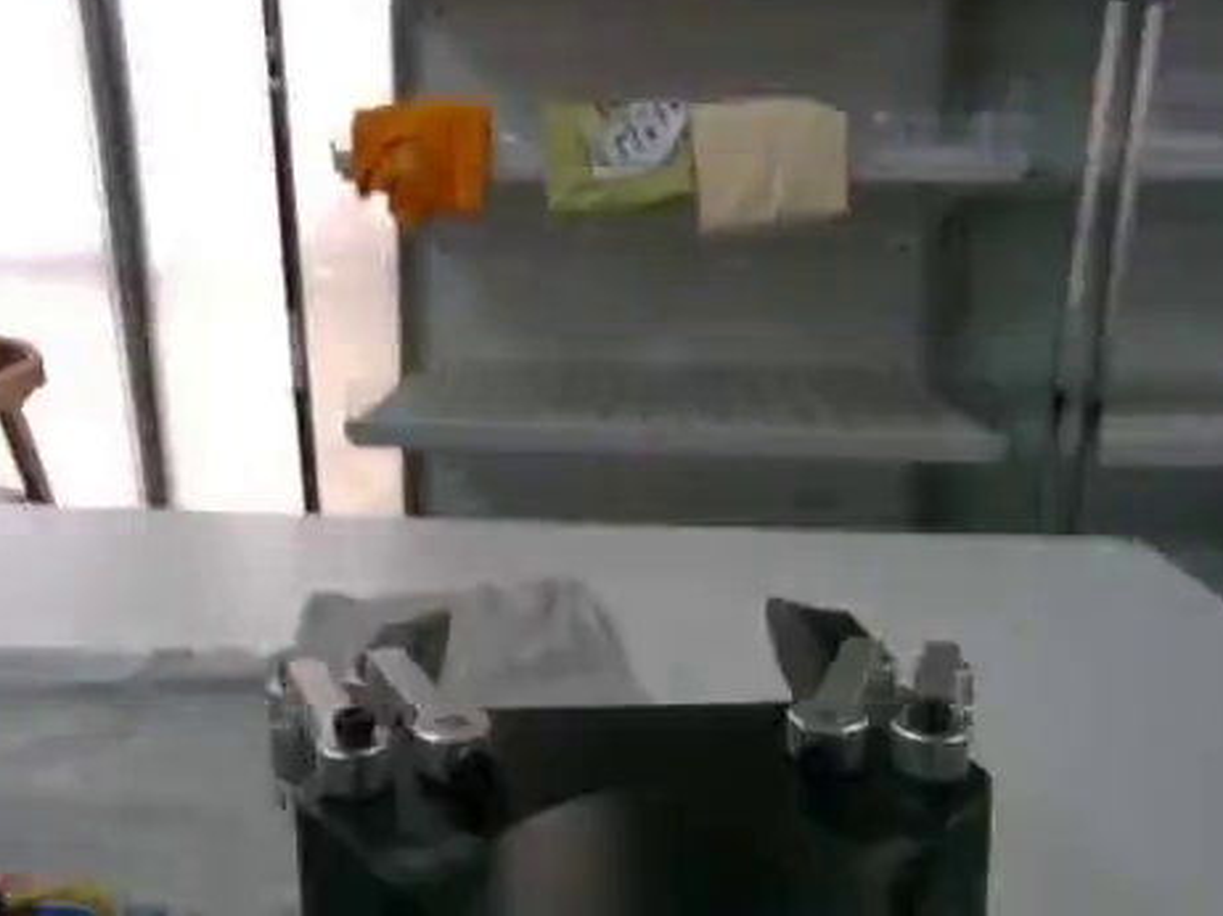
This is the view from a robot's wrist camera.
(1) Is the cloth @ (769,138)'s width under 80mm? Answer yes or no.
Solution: No.
